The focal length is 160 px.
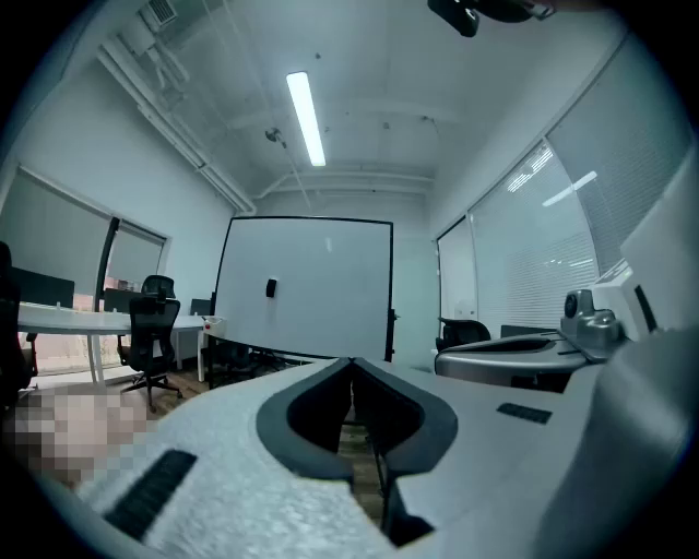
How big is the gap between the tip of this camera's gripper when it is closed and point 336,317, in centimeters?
85.5

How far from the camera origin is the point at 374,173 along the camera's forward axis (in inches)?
101.60

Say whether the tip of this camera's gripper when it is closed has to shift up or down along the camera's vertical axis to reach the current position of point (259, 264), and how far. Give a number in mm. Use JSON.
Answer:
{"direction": "up", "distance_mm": 145}

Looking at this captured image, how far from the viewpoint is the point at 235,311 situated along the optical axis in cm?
93.7

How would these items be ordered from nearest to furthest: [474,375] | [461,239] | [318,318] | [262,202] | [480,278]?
[474,375]
[318,318]
[480,278]
[461,239]
[262,202]

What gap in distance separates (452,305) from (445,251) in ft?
2.775

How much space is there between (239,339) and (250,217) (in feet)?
2.748

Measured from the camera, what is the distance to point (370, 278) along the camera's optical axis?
3.216 feet

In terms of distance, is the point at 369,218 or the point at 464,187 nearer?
the point at 464,187

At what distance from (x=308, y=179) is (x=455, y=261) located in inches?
112.65

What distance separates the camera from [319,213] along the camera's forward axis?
9.543 feet

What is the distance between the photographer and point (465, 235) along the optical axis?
186.4 centimetres

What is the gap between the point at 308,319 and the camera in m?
0.939

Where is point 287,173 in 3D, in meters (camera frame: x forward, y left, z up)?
(2.605, 1.141, 1.937)

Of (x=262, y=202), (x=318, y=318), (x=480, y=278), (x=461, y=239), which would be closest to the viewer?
(x=318, y=318)

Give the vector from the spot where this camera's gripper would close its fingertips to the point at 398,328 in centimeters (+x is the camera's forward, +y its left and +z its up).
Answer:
(239.4, -75.0, -73.0)

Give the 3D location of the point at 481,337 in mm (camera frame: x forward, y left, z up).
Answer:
(626, -608, -275)

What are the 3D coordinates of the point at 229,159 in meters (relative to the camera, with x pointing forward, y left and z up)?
(2.023, 2.003, 1.985)

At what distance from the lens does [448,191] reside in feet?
6.974

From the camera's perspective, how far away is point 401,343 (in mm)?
2459

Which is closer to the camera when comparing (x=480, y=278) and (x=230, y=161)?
(x=480, y=278)

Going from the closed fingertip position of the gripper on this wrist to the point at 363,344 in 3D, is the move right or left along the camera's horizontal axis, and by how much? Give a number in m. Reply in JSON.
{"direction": "right", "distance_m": 0.067}

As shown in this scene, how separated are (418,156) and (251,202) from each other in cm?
303.4

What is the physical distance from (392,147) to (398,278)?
2.134m

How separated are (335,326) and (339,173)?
8.874ft

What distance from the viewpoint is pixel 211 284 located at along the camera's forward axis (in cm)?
237.5

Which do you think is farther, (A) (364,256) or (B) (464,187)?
(B) (464,187)
